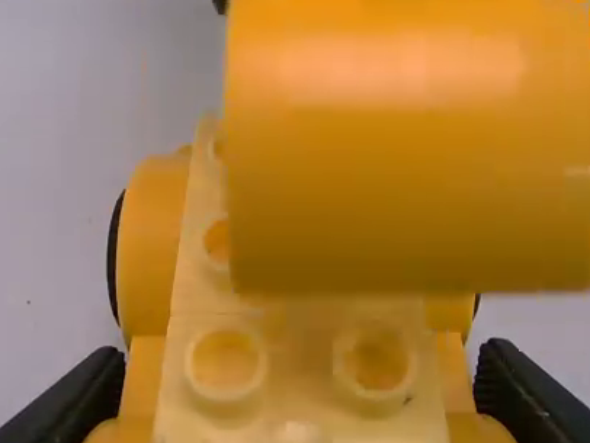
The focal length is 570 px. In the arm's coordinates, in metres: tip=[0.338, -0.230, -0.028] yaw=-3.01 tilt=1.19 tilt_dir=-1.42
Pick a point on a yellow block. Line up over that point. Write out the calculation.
Yellow block: pixel (417, 138)
Where the gripper would land: (301, 376)
Offset right in the picture: about 0.012 m
Offset up in the picture: about -0.006 m (measured parallel to the ground, though from here the point appears above the landing spot)
Picture right, in the arm's axes = (cos(yaw), sin(yaw)) = (cos(-3.01), sin(-3.01)) = (-0.991, -0.131)
Picture up, in the arm's axes = (-sin(yaw), cos(yaw)) = (0.131, -0.991)
Move = offset right * picture right + offset up * picture up = 0.012 * (-0.991, -0.131) + (-0.006) * (0.131, -0.991) = (-0.013, 0.004) m
Target = tip + move = (0.338, -0.230) + (-0.013, 0.004) = (0.325, -0.226) m
Length of the move = sqrt((-0.013)^2 + 0.004^2) = 0.014 m
Already lined up (within 0.02 m)? 0.014 < 0.02, so yes
